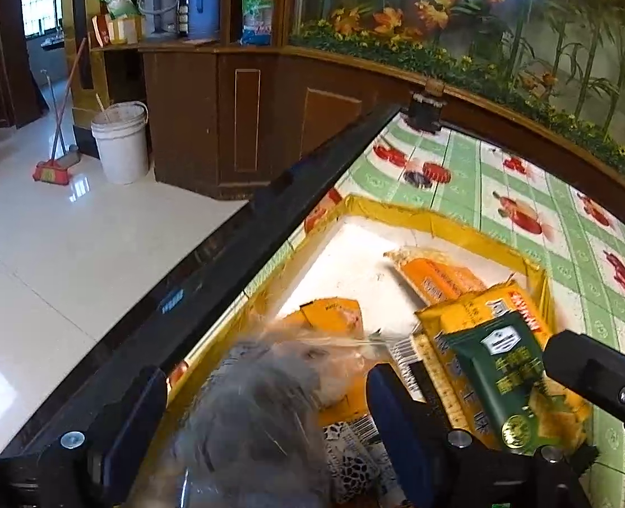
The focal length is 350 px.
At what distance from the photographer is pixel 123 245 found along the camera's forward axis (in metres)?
1.282

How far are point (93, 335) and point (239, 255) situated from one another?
3.302 ft

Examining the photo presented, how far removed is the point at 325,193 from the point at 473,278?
0.522 ft

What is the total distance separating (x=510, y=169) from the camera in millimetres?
516

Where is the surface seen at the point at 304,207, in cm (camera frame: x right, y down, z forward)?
(-0.6, -4.0, 29.8)

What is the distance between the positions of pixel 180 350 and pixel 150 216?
4.744ft

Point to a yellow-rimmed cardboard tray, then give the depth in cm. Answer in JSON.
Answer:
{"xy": [417, 216], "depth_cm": 27.2}

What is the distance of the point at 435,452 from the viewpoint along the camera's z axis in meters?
0.067

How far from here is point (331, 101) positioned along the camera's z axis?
1.268 m

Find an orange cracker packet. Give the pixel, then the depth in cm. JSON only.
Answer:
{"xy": [440, 275], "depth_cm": 21.7}

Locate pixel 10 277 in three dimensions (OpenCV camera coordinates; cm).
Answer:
(-126.5, 7.7, 104.7)

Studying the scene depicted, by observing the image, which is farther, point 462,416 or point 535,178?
point 535,178

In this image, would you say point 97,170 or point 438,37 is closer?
point 438,37

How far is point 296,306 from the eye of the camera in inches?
8.86

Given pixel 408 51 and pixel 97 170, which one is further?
pixel 97 170

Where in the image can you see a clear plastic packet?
(266, 415)

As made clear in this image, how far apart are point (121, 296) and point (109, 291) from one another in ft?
0.207

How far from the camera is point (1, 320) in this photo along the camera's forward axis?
0.895 meters

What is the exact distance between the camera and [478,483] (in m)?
0.055

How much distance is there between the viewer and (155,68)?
4.106 feet
